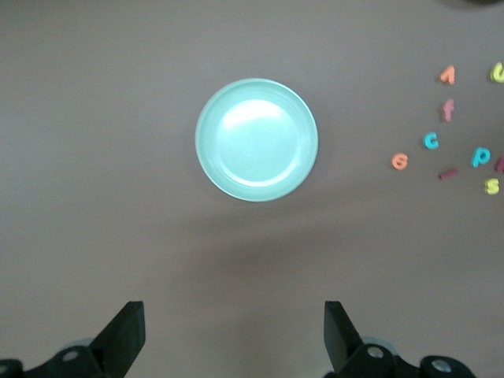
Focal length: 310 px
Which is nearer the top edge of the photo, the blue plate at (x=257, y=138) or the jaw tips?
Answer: the blue plate at (x=257, y=138)
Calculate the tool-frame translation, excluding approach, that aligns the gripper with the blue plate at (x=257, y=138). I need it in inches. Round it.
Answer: right: 1 and up: 5
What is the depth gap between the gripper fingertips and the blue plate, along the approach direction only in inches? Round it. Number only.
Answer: 14
